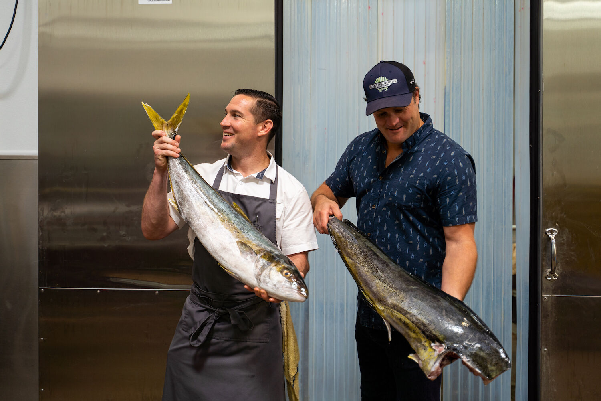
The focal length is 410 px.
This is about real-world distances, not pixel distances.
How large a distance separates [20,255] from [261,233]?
6.47ft

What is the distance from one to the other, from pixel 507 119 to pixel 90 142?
2447mm

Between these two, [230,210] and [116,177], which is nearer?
[230,210]

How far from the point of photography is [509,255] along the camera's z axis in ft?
7.96

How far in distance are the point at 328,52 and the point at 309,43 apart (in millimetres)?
124

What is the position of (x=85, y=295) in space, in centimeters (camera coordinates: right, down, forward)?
(-128, 56, 247)

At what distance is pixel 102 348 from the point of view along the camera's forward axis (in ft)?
8.09

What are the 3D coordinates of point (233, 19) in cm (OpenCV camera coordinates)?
(-38, -103, 236)

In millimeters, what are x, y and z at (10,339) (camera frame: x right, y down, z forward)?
(-1796, 860, 2566)

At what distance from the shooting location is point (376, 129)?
5.65 ft

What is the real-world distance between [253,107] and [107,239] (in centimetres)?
136

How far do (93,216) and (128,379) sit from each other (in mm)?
983

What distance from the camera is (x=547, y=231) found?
7.65 feet

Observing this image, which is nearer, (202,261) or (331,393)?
(202,261)

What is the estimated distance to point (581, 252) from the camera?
7.68 feet

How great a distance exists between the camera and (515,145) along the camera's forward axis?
2406 mm

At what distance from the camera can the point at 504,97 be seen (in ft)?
7.90

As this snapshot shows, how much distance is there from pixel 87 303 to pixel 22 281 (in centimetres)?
47

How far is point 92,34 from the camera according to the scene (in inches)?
95.3

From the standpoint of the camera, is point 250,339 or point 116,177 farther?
point 116,177

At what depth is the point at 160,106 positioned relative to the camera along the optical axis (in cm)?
238
